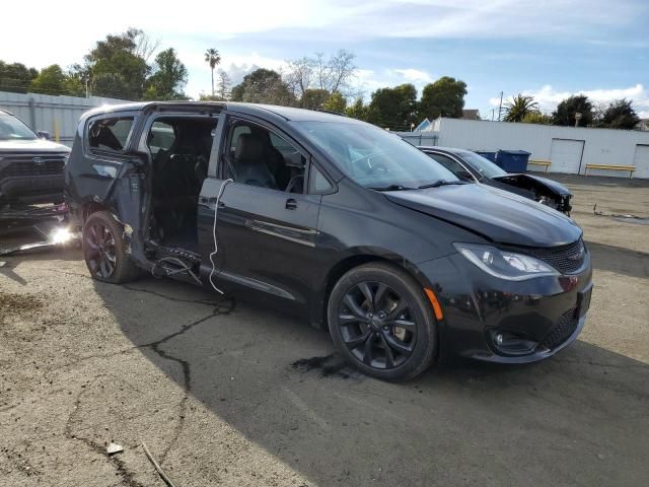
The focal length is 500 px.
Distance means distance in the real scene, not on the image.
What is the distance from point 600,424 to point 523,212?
1.41 metres

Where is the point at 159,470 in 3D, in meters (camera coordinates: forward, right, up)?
(2.43, -0.80, -1.10)

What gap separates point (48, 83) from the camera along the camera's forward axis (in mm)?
58156

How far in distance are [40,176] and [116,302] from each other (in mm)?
3487

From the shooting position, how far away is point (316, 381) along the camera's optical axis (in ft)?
11.0

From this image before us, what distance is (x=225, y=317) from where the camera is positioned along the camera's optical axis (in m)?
4.43

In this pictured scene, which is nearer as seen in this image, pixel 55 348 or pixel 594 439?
pixel 594 439

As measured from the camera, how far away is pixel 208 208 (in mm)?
4070

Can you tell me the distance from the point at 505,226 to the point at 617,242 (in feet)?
23.7

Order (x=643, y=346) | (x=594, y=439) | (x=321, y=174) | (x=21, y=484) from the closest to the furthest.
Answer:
1. (x=21, y=484)
2. (x=594, y=439)
3. (x=321, y=174)
4. (x=643, y=346)

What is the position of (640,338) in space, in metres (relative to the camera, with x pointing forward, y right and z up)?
(4.38, 2.75, -0.83)

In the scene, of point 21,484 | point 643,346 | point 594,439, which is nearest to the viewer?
point 21,484

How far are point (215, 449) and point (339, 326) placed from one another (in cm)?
122

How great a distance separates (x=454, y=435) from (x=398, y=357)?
635 mm

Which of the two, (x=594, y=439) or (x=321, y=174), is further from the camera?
(x=321, y=174)

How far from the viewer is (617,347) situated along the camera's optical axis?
4.16 m

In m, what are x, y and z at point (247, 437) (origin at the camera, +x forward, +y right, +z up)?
(2.71, -0.41, -1.05)

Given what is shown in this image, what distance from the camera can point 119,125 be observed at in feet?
16.7

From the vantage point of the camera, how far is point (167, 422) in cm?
283

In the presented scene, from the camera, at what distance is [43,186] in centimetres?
706

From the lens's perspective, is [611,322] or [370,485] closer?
[370,485]

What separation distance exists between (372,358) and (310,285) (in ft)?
2.18

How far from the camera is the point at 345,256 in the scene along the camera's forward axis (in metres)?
3.37
